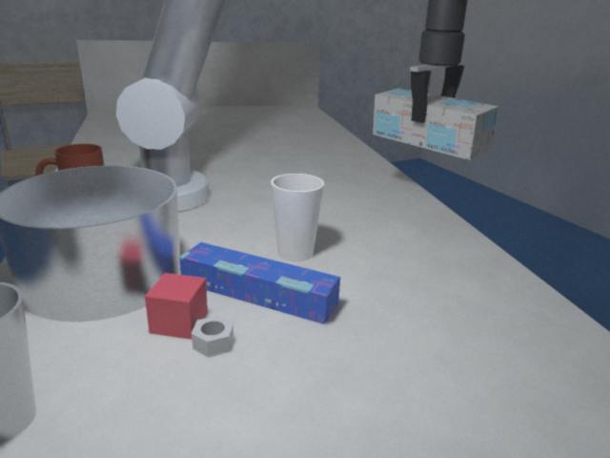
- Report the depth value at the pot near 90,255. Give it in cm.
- 51.7 cm
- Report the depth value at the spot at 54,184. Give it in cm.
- 65.0 cm
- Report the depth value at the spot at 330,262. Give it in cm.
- 68.8 cm
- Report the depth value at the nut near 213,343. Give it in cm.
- 49.8 cm
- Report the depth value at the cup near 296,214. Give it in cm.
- 64.9 cm
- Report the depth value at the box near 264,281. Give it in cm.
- 57.0 cm
